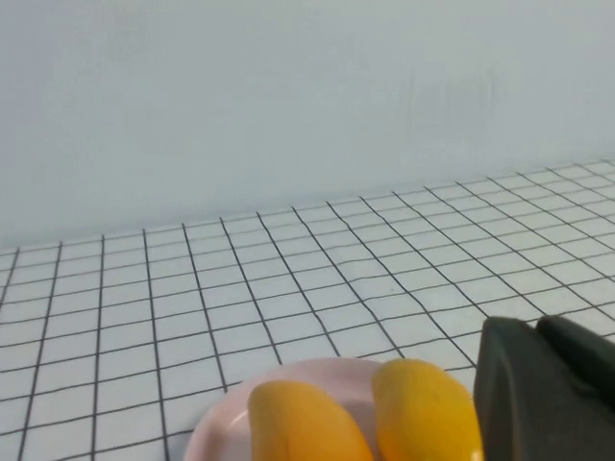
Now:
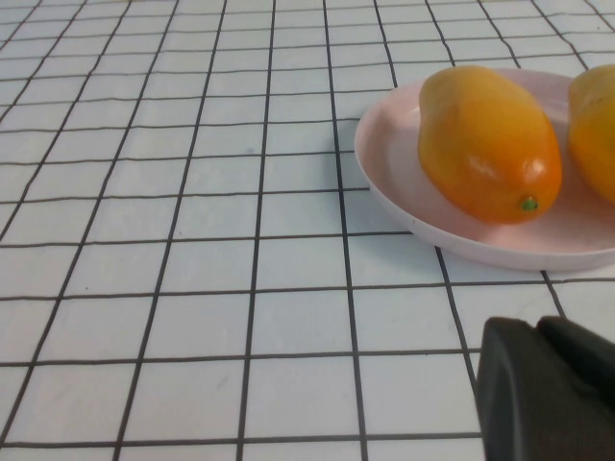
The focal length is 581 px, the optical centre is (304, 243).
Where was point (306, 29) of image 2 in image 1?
[133, 324]
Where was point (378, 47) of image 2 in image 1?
[204, 337]
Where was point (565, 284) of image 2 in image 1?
out of view
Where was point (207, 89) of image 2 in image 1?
[28, 420]
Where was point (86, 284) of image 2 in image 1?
out of view
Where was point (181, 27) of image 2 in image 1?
[1, 340]
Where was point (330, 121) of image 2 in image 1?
[160, 439]
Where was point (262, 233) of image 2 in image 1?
out of view
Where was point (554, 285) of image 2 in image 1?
out of view
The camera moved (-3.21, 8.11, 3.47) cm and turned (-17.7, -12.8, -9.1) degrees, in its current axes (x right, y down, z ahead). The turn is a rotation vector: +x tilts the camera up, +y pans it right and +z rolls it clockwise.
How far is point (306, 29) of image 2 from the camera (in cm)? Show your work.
Match in image 1: (133, 324)
Lens distortion: small
Without the rotation = (133, 324) rotated by (17.7, 12.8, 9.1) degrees = (271, 126)
Shift in y = 126 - 29 = 97 px
Pixels from centre = 126 - 243 = -117 px
Depth = (focal length * move down - pixels from centre * move ahead) / shift = (581 * 8.11 - (-117) * 3.47) / 97 = (4711.91 - (-405.99)) / 97 = 5117.9 / 97 = 52.8 cm
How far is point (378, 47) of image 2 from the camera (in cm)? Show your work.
Match in image 1: (204, 337)
Lens distortion: small
Without the rotation = (204, 337) rotated by (17.7, 12.8, 9.1) degrees = (336, 150)
Shift in y = 150 - 47 = 103 px
Pixels from centre = 150 - 243 = -93 px
Depth = (focal length * move down - pixels from centre * move ahead) / shift = (581 * 8.11 - (-93) * 3.47) / 103 = (4711.91 - (-322.71)) / 103 = 5034.62 / 103 = 48.9 cm
